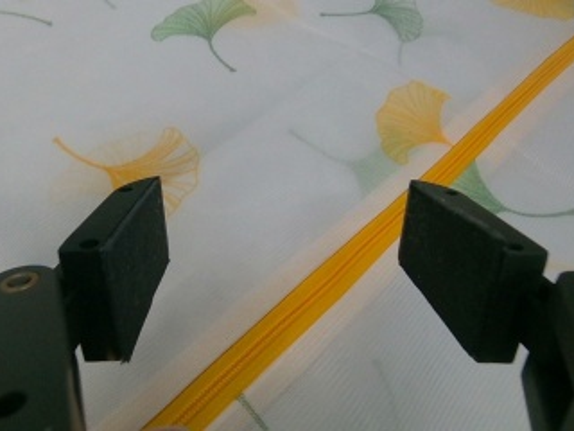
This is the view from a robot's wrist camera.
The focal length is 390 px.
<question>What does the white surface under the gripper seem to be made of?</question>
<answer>Thin fabric or plastic sheeting</answer>
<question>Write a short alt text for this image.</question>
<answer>Black gripper jaws above a white leaf-patterned sheet with a yellow-orange zipper running diagonally across it.</answer>
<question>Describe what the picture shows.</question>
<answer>Two dark gripper fingers are held open over a pale surface printed with green and yellow fan-shaped leaves, crossed by a yellow-orange zipper.</answer>
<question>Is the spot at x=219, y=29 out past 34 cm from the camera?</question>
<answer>no</answer>
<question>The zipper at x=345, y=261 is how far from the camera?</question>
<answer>14.4 cm</answer>
